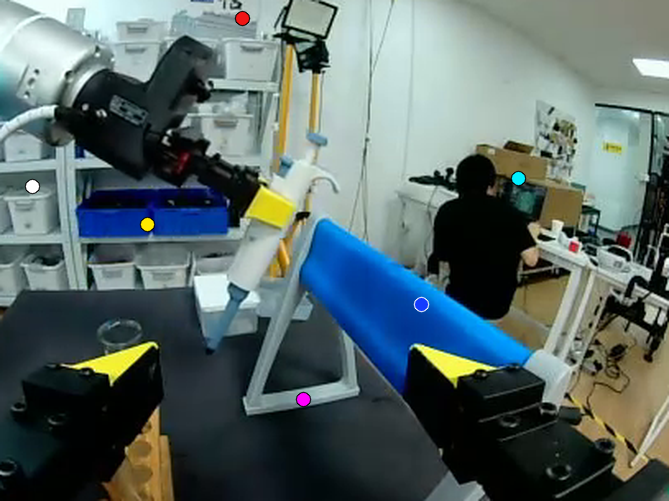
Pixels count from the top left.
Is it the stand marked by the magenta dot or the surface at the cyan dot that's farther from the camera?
surface at the cyan dot
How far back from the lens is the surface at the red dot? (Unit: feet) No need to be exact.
6
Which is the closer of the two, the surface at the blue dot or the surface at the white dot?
surface at the blue dot
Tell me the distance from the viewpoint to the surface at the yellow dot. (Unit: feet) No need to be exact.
5
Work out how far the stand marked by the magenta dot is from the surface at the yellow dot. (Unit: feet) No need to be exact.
5
